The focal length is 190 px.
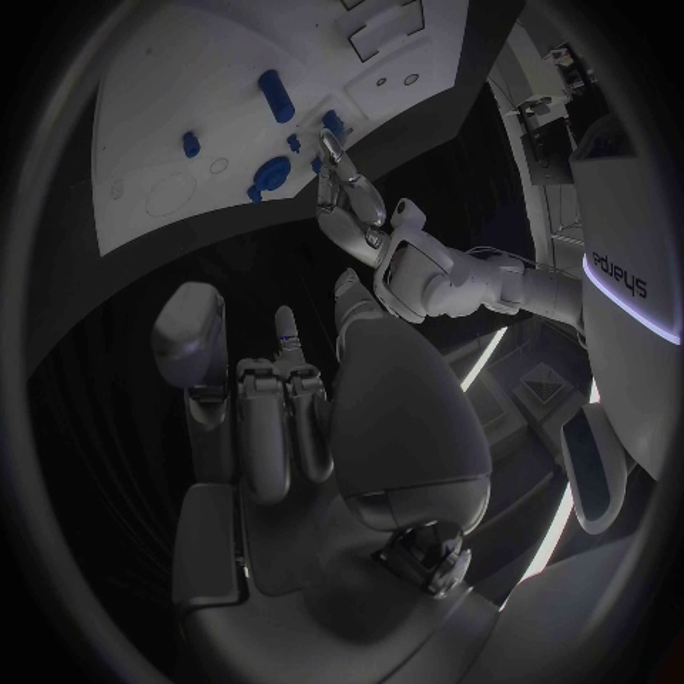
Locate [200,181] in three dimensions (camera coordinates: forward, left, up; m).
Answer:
(0.161, 0.161, 0.149)

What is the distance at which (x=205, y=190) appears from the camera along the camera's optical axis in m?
0.182

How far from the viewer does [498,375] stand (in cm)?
187.1

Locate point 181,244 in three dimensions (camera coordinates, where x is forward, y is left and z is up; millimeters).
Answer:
(251, 269, 133)

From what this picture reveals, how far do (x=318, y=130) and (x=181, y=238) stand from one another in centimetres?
25.2

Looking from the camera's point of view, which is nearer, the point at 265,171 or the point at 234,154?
the point at 234,154

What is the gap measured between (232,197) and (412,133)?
41.7 centimetres

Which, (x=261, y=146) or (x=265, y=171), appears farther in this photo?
(x=265, y=171)

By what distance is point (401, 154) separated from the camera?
0.458 meters

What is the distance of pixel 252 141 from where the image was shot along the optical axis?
162 millimetres

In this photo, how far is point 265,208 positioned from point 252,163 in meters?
0.188

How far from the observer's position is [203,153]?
0.128 m

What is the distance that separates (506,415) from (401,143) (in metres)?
2.460

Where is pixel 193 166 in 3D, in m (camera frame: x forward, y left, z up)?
(0.132, 0.149, 0.144)

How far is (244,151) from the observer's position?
0.554ft

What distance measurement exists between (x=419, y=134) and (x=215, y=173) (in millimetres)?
479

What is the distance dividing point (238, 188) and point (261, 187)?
0.035 meters

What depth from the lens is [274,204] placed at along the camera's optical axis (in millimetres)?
383

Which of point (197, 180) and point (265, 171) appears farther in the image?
point (265, 171)

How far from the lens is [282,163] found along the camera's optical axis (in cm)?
23.0

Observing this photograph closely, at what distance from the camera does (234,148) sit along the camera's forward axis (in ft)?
0.505
